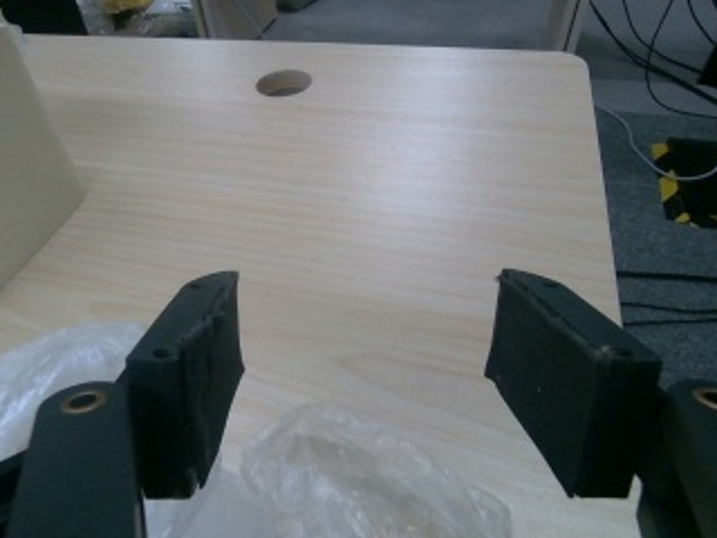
The bag seen at (x=341, y=476) to the spot at pixel (x=644, y=25), how far in inches? Use a full sentence. distance from the bag seen at (x=341, y=476) to the spot at pixel (x=644, y=25) is roughly 92.4 inches
What is the depth value of the bag seen at (x=341, y=476) in inches? Use a full sentence. The depth of the bag seen at (x=341, y=476) is 7.9 inches.
What is the distance between the camera and the spot at pixel (x=449, y=146) in inches? Use a full sentence. The spot at pixel (x=449, y=146) appears at a camera distance of 14.0 inches.
